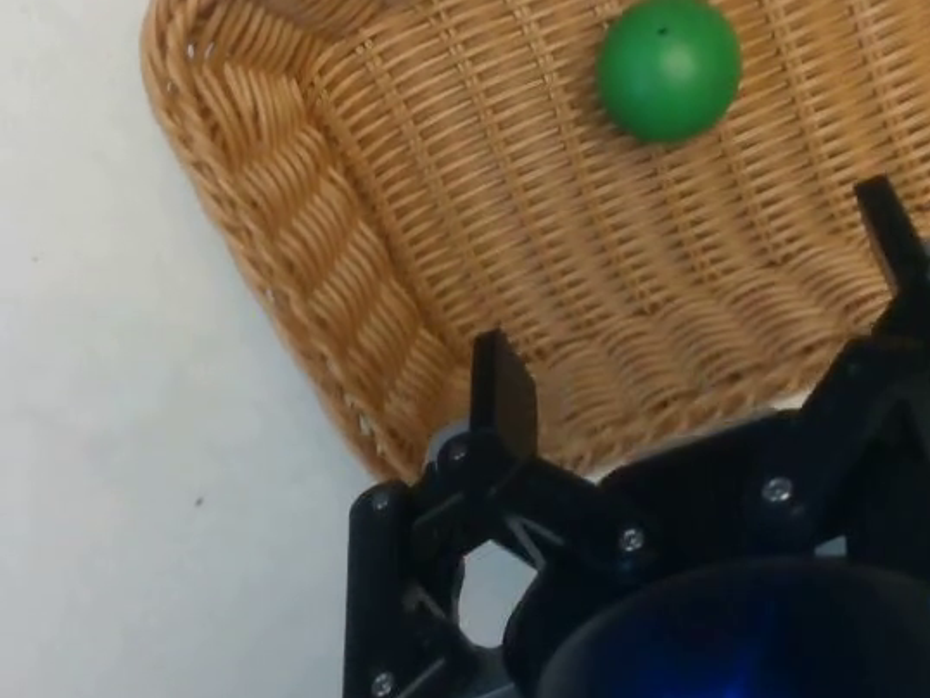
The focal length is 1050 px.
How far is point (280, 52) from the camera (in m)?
0.336
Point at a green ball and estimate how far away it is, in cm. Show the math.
Pixel: (669, 66)
Endpoints: (595, 68), (738, 68)
Apparent size = 738 - 595 = 143 px
Physical size ≈ 4.6 cm
Depth = focal length * physical size / apparent size = 1050 * 4.6 / 143 = 33.8 cm
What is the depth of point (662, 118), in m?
0.339
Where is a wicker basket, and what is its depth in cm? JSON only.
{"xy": [313, 272], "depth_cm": 33.6}
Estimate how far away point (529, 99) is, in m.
0.351
